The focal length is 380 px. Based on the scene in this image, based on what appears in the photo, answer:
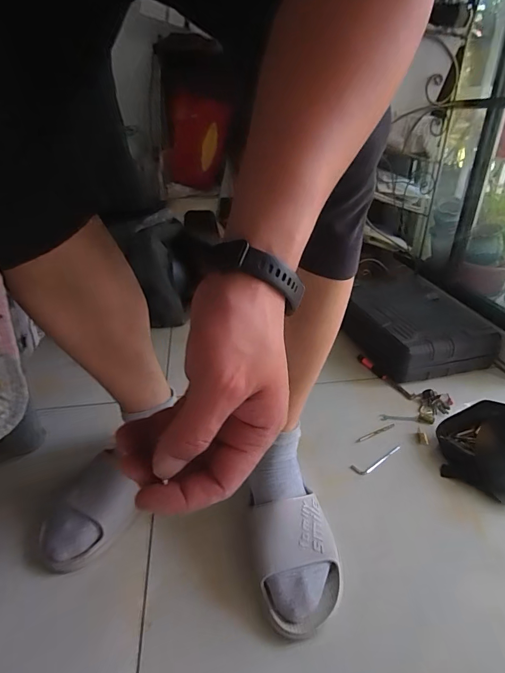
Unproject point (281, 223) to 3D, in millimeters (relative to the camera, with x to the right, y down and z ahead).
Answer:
(18, -65, 223)

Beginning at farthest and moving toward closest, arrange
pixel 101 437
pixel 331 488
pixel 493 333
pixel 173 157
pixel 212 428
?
pixel 173 157 → pixel 493 333 → pixel 101 437 → pixel 331 488 → pixel 212 428

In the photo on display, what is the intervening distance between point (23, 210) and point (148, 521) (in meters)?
0.43

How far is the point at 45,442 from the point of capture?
0.71 m

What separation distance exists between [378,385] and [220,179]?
139.6 centimetres

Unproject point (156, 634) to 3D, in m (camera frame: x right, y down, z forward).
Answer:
(-0.105, 0.338, 0.448)

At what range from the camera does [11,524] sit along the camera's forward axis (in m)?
0.59

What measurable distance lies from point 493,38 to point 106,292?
1.50 m

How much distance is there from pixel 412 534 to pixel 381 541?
5.0 cm

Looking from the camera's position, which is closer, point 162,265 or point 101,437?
point 101,437

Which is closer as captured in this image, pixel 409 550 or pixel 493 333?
pixel 409 550

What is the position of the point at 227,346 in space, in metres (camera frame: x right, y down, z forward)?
(-0.012, 0.005, 0.200)

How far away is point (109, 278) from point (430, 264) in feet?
3.89

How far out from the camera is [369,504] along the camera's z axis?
1.917 ft

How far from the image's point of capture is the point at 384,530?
54.6 centimetres

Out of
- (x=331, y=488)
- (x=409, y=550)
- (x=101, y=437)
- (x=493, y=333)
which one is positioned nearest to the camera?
(x=409, y=550)

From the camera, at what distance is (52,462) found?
2.305 ft

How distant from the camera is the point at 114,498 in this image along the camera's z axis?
545 mm

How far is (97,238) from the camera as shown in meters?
0.47

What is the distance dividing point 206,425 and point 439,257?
129.5 centimetres

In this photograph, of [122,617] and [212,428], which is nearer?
[212,428]

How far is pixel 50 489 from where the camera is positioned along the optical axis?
26.31 inches

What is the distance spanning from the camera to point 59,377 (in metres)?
0.78
